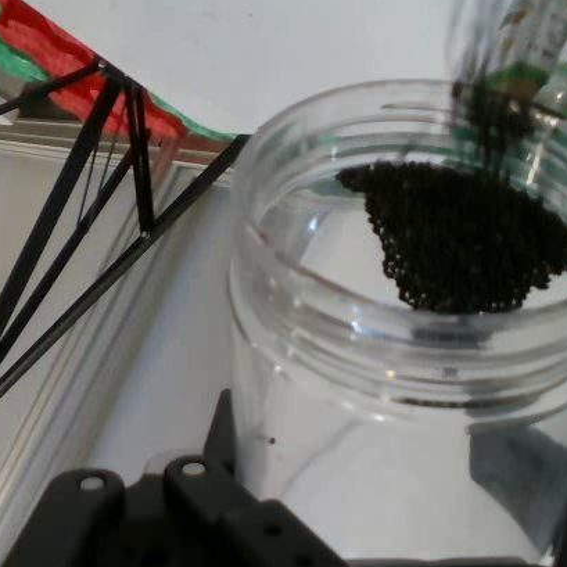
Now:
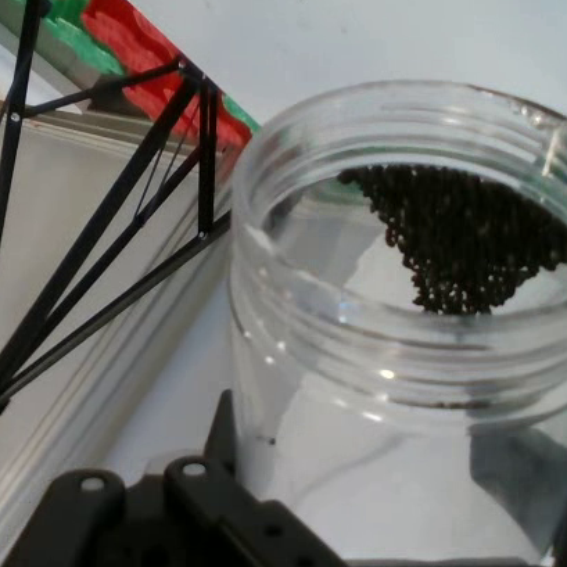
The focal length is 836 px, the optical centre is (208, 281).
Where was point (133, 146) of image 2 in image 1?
[66, 149]
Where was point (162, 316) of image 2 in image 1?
[121, 317]
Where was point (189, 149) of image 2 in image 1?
[124, 146]
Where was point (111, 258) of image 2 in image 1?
[60, 267]
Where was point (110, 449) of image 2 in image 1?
[88, 458]
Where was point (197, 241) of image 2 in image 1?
[143, 240]
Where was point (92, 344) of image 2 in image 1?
[54, 355]
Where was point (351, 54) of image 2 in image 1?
[260, 36]
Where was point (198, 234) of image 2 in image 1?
[141, 234]
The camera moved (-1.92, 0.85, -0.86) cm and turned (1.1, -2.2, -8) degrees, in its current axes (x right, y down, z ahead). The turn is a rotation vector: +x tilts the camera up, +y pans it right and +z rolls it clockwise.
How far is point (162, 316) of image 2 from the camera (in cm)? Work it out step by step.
Same point in image 1: (121, 317)
Lens distortion: small
Without the rotation = (121, 317) rotated by (-1.1, 2.2, 8) degrees = (148, 323)
Shift in x = 148 − 162 = -14 px
Pixels from centre = 148 − 208 = -60 px
Depth = (focal length × move right − pixels from centre × move ahead) ÷ shift = (836 × (-1.92) − (-60) × (-0.86)) ÷ (-14) = (-1605.12 − 51.6) ÷ (-14) = -1656.72 ÷ (-14) = 118.3 cm
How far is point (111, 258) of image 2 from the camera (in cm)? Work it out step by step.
Same point in image 1: (60, 267)
Lens distortion: small
Without the rotation = (60, 267) rotated by (-1.1, 2.2, 8) degrees = (95, 265)
Shift in x = 95 − 111 = -16 px
Pixels from centre = 95 − 208 = -113 px
Depth = (focal length × move right − pixels from centre × move ahead) ÷ shift = (836 × (-1.92) − (-113) × (-0.86)) ÷ (-16) = (-1605.12 − 97.18) ÷ (-16) = -1702.3 ÷ (-16) = 106.4 cm
